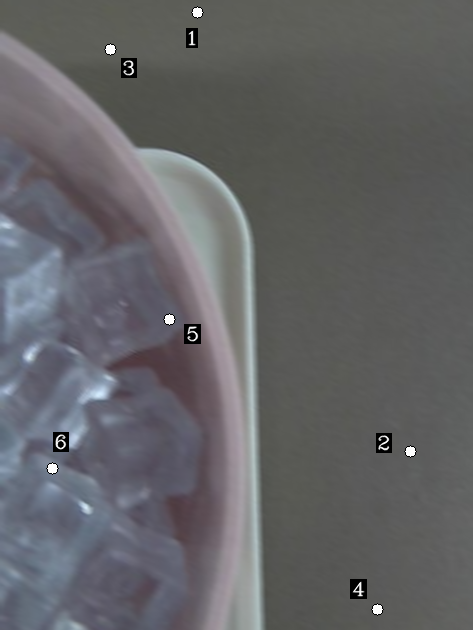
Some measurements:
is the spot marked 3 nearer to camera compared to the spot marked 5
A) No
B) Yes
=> A
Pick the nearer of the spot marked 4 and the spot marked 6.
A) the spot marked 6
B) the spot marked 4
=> A
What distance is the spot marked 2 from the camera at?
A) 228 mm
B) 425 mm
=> A
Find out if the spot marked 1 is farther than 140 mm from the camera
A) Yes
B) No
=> A
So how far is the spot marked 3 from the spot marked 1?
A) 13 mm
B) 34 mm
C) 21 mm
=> B
